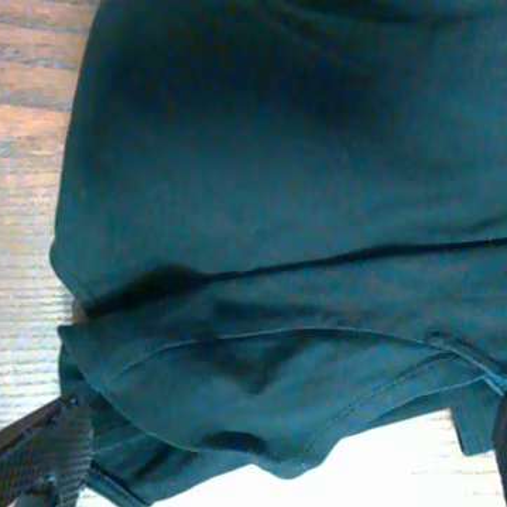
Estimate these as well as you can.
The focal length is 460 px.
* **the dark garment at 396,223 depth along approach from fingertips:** 0.11 m
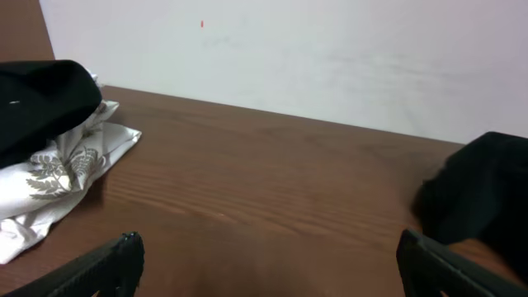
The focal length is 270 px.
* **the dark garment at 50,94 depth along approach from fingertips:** 0.21 m
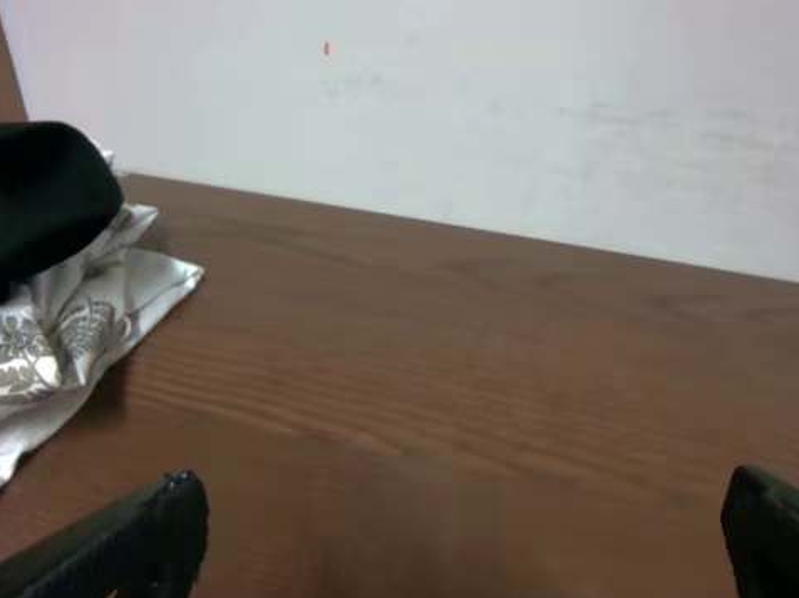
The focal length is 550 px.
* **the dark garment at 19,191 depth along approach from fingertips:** 0.21 m
